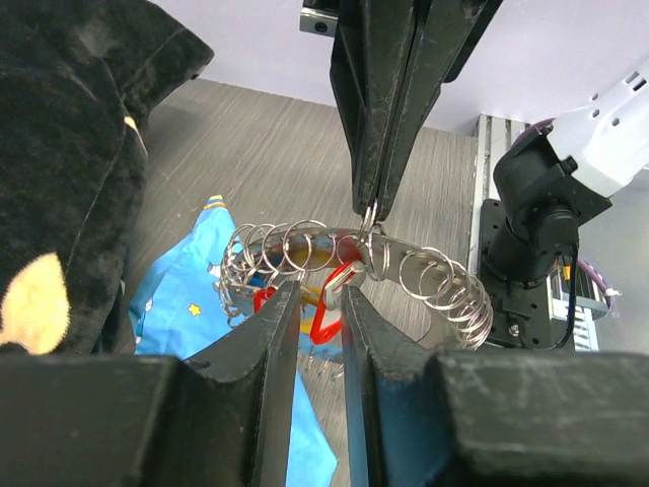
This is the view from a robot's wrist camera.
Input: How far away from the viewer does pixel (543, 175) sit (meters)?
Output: 0.322 meters.
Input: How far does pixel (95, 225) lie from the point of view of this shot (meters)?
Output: Roughly 0.297 meters from the viewpoint.
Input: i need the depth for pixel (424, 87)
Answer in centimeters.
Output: The depth is 13.7 centimeters.
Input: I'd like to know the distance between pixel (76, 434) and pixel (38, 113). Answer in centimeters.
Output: Estimated: 33.7 centimeters.
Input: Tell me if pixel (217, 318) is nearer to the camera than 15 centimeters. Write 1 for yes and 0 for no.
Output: 0
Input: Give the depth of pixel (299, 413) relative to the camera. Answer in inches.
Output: Approximately 12.3 inches.
